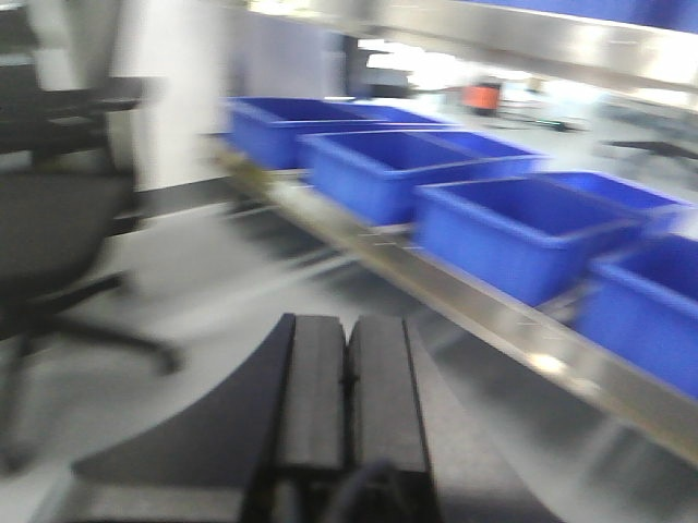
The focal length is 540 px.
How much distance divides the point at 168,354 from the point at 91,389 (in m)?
0.191

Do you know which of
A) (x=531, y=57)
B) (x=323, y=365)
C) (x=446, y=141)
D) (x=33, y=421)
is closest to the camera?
(x=323, y=365)

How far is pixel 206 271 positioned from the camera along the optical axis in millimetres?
1803

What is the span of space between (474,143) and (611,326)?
1.076 meters

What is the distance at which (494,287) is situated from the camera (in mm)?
1125

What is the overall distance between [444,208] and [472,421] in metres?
1.127

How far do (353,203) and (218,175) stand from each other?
0.963 metres

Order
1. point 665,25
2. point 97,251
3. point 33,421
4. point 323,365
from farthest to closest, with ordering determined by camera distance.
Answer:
point 33,421 → point 97,251 → point 665,25 → point 323,365

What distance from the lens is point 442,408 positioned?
0.090 metres

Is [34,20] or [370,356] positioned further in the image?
[34,20]

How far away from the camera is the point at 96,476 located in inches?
2.44

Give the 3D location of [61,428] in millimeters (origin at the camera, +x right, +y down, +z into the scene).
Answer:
(-607, 423, 1203)

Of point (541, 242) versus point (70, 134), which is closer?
point (541, 242)

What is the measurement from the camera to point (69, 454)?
1.143 m

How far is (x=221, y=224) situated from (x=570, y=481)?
145.0 cm

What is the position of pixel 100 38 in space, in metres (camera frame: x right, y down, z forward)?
(-0.552, -0.462, 1.276)

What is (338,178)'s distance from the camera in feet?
4.714

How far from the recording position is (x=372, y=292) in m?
1.771

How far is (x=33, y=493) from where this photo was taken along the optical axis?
3.473 ft

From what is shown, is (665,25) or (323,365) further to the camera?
(665,25)

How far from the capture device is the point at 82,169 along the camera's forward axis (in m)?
1.383

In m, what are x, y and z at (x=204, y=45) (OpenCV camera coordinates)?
(-0.474, -0.681, 1.939)

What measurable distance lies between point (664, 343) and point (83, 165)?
132.8 cm
